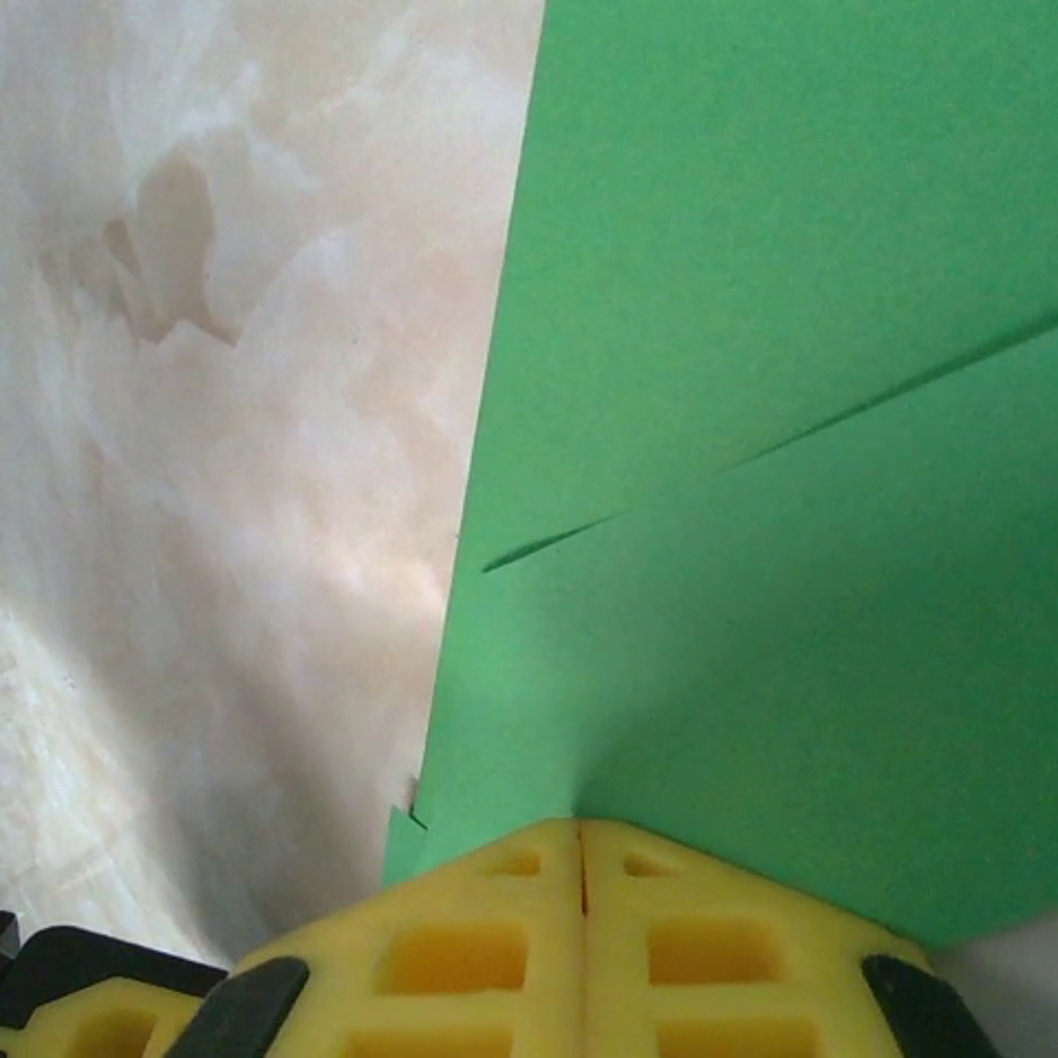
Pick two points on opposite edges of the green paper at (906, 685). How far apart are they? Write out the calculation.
True size ≈ 3.9 cm
Endpoints: (803, 440), (1006, 921)
Size in pixels = sqrt((1006 - 803)^2 + (921 - 440)^2) = 522 px
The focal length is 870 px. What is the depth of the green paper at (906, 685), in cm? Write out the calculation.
Depth = focal length * true size / size in pixels = 870 * 3.9 / 522 = 6.5 cm
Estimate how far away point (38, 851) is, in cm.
27.8
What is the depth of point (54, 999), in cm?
12.3
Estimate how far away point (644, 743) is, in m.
0.08
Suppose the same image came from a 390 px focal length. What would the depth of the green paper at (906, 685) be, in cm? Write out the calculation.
Depth = focal length * true size / size in pixels = 390 * 3.9 / 522 = 2.9 cm
